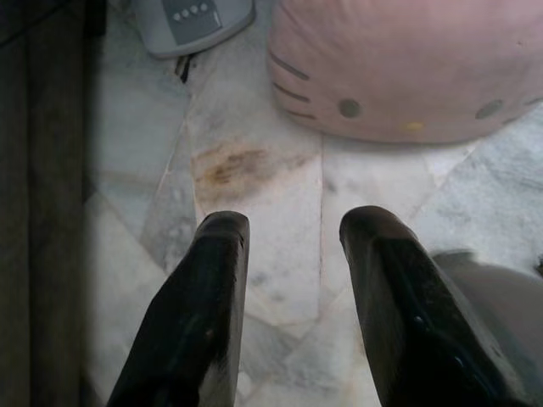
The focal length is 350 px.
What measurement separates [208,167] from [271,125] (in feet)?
0.491

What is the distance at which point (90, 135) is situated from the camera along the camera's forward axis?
76.4 centimetres

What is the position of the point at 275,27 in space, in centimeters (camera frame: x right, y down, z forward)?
(0.2, -22.2, 43.7)

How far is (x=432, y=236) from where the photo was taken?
1.935 ft

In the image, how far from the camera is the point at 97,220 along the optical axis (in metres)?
0.720

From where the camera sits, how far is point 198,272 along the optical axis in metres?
0.064

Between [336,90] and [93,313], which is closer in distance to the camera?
[336,90]

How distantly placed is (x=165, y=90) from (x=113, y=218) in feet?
0.947

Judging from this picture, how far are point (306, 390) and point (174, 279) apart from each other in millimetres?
636

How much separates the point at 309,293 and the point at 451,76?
413 millimetres

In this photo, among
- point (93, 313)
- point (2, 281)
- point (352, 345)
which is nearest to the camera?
point (2, 281)

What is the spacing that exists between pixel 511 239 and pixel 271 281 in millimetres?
416

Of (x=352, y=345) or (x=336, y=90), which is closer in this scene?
(x=336, y=90)

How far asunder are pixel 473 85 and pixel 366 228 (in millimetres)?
428

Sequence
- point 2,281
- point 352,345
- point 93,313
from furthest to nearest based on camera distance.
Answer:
point 93,313 → point 352,345 → point 2,281

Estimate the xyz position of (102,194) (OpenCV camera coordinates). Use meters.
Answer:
(-0.364, -0.015, 0.729)

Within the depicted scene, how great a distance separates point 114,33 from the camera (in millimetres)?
778

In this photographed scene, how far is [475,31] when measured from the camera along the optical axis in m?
0.359

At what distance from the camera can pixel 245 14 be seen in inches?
25.62

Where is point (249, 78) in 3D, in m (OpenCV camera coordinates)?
(-0.048, -0.240, 0.669)

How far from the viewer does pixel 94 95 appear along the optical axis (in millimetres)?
779

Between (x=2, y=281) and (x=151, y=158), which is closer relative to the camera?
(x=2, y=281)

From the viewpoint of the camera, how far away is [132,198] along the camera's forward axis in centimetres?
70.8
